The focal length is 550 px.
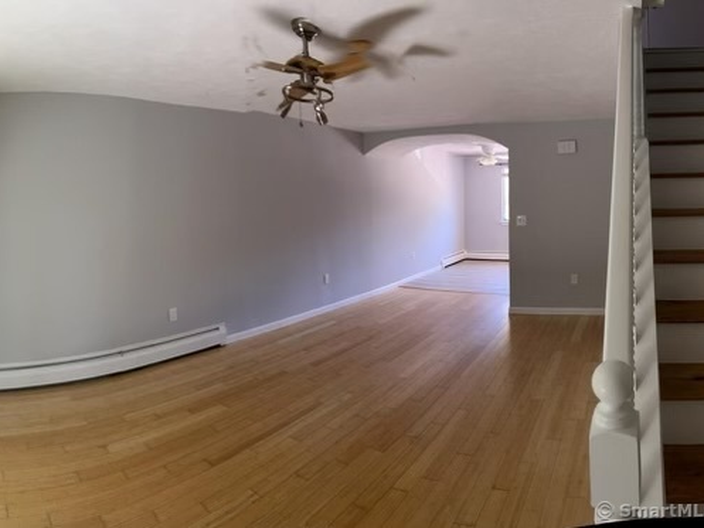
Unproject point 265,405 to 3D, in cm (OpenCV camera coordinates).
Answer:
(-57, 93, 357)

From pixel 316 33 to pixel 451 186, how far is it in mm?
9314

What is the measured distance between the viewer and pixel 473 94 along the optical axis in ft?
16.2

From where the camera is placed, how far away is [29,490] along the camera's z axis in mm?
2399

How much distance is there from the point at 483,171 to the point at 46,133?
34.3 feet

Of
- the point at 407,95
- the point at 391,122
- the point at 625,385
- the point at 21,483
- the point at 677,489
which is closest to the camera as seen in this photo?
the point at 625,385

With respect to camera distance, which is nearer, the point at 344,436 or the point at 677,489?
the point at 677,489

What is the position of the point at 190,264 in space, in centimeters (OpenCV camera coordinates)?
(-145, 0, 479)

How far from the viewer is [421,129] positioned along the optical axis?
7164 millimetres

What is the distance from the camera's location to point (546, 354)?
493 cm

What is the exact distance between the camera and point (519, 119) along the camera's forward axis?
21.4 ft

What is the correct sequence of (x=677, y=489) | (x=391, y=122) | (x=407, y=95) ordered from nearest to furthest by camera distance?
1. (x=677, y=489)
2. (x=407, y=95)
3. (x=391, y=122)

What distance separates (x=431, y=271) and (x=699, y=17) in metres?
5.74

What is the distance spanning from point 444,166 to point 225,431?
924cm

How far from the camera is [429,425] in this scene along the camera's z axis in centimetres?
329

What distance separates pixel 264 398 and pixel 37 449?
1435 mm

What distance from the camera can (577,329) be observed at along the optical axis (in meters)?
5.96

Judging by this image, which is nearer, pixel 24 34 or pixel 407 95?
pixel 24 34

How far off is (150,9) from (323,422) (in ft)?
7.95

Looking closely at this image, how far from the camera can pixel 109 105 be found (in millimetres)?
4129

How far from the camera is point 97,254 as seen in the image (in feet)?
13.4

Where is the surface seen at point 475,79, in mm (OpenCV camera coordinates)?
(909, -1401, 4404)

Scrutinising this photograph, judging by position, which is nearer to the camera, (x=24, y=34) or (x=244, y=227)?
(x=24, y=34)
